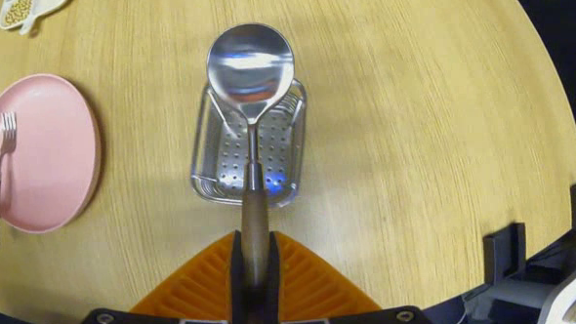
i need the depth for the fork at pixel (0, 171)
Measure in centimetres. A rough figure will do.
28 cm

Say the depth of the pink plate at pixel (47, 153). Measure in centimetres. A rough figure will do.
30 cm

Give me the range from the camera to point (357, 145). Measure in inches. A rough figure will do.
13 in

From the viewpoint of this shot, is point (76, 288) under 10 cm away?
no

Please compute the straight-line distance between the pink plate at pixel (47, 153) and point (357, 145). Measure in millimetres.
351 mm

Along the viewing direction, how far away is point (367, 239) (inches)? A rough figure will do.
12 in

